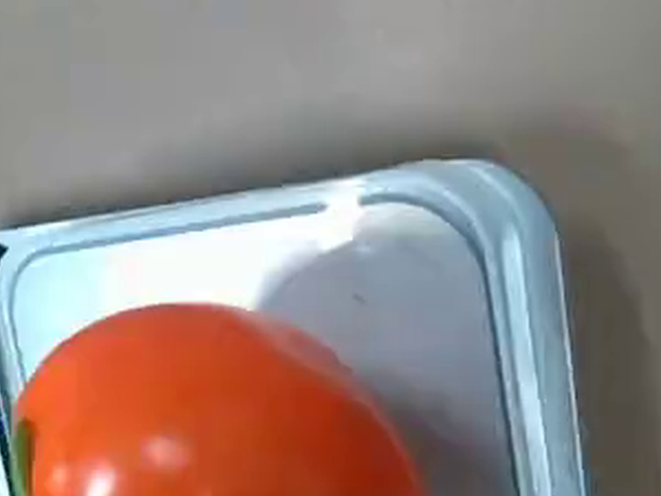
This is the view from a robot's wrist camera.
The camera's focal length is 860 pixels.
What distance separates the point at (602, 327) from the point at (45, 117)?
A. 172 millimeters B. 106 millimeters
A

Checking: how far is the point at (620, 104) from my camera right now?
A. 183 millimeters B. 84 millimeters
A

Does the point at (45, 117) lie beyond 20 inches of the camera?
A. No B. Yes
A

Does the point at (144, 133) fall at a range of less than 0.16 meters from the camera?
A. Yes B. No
B

